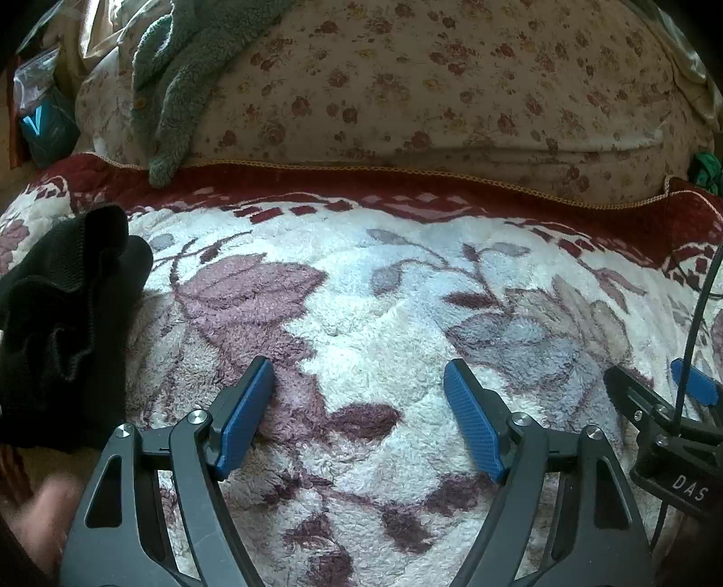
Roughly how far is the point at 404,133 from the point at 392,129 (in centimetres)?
1.4

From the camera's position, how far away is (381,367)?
119mm

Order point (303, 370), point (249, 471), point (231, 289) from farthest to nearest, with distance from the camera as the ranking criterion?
point (231, 289) > point (303, 370) > point (249, 471)

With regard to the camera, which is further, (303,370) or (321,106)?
(321,106)

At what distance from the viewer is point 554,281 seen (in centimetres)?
14.8

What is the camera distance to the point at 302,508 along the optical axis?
0.08 meters

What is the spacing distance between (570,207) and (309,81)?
0.39m

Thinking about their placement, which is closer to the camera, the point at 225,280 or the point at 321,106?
the point at 225,280

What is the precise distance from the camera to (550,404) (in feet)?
0.31

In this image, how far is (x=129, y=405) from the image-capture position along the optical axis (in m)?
0.10

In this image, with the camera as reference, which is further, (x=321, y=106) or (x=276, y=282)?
(x=321, y=106)

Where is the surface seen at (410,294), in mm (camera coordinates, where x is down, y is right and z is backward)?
(-1, 29, -151)

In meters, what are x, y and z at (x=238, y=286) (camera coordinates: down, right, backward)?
(-0.005, -0.071, -0.154)

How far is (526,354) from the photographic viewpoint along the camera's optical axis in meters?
0.12

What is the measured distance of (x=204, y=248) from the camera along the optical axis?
188 mm

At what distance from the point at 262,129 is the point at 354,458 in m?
0.38

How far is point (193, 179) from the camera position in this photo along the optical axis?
31.6 cm

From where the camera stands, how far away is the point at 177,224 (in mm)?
222

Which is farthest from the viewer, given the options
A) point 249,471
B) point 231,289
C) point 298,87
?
point 298,87

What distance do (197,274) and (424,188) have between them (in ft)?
0.76

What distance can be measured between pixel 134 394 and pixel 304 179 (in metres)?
0.28

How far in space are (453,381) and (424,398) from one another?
15 millimetres

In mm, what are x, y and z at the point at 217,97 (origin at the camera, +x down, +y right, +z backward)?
(-293, -208, -295)
